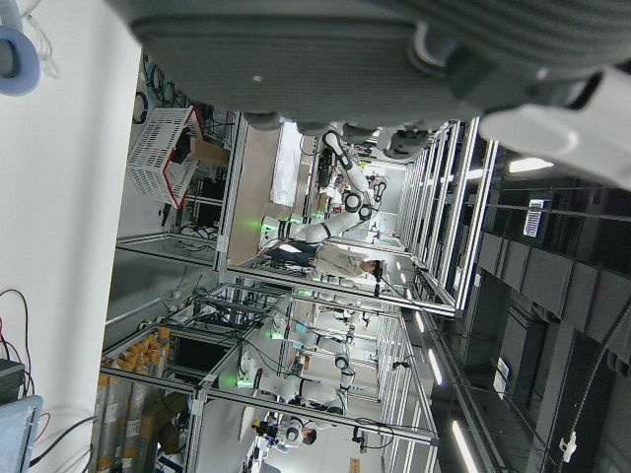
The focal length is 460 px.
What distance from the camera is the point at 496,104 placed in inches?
3.63

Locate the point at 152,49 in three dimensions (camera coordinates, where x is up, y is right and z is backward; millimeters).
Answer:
(41, -37, -102)

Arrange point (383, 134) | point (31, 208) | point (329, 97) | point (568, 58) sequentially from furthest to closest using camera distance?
point (31, 208) > point (383, 134) > point (329, 97) > point (568, 58)

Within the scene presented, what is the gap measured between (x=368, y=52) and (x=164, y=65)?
0.05 metres

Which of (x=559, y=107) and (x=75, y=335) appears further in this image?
(x=75, y=335)

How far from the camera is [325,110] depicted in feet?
0.37

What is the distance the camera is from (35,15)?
819 millimetres

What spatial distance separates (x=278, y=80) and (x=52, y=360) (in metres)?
1.07

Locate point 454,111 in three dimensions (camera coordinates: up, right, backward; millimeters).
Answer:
(29, 32, -106)

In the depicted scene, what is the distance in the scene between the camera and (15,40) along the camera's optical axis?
707mm

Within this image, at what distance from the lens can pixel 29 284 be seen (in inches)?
35.66

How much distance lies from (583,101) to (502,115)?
1.6 centimetres

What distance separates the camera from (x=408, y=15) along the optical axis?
0.269 feet

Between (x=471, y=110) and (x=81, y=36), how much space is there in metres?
1.01

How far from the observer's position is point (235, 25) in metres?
0.09

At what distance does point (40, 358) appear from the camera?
0.95 m

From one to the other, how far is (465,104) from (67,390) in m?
1.14

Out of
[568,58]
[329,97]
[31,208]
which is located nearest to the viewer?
[568,58]

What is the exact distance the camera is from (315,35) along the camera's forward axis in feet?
0.29

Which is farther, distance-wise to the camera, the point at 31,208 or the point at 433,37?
the point at 31,208

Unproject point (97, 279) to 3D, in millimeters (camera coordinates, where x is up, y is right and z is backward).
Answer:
(-101, -494, -1022)

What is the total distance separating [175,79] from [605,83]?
0.10m

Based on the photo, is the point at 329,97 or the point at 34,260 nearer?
the point at 329,97
